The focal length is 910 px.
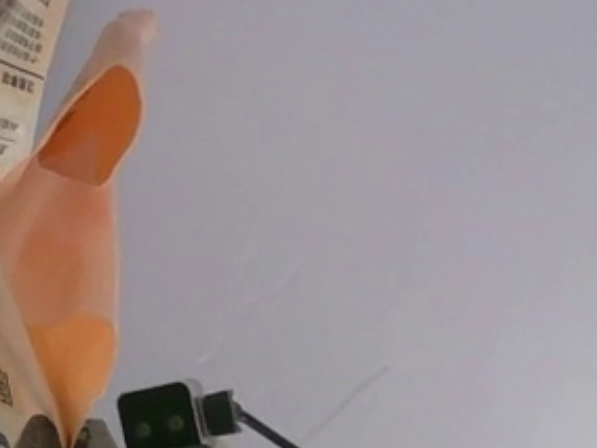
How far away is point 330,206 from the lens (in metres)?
0.735

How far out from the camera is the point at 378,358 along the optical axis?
2.459 ft

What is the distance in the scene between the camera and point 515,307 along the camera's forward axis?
76.5 cm

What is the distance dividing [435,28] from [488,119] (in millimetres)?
79

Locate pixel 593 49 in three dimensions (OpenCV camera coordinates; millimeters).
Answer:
(209, -125, 760)

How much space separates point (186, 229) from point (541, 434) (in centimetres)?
32.9

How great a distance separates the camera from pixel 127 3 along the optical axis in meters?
0.697

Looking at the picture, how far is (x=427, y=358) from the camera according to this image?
75.6 cm

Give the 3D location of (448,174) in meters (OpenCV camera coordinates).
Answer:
(0.108, -0.036, 0.749)

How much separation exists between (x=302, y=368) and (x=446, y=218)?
159mm

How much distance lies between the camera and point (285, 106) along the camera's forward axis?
2.375ft

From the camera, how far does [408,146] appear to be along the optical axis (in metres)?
0.742

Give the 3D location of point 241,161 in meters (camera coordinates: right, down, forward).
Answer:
(-0.047, -0.048, 0.721)

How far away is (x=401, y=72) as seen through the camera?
73.7 centimetres

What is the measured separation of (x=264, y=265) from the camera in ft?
2.392
